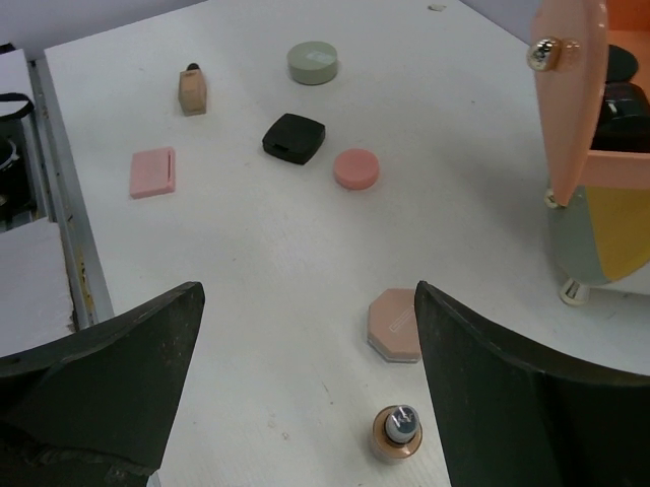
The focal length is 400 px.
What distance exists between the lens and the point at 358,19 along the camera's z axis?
2.287ft

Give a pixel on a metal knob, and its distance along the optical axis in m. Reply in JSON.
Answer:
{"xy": [543, 53], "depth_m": 0.276}

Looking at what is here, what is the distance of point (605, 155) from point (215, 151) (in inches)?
17.36

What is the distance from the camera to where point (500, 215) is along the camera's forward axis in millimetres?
454

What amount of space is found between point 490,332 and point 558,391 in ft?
0.122

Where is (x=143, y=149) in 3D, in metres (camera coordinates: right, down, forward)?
(-0.249, -0.137, 0.542)

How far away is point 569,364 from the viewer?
0.077 metres

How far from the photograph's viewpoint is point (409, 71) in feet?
1.996

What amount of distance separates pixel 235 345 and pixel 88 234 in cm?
24.0

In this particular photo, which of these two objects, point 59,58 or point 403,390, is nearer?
point 403,390

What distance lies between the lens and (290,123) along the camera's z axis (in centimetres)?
52.6

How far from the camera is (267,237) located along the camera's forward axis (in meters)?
0.453

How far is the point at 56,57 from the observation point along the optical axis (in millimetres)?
679

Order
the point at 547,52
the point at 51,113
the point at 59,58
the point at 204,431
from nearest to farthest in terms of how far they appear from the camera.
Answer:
the point at 547,52, the point at 204,431, the point at 51,113, the point at 59,58

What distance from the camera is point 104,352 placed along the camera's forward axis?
0.084 metres

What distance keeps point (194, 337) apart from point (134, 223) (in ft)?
1.247

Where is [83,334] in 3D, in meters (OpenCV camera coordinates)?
(-0.058, 0.020, 0.094)

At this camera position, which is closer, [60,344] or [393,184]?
[60,344]
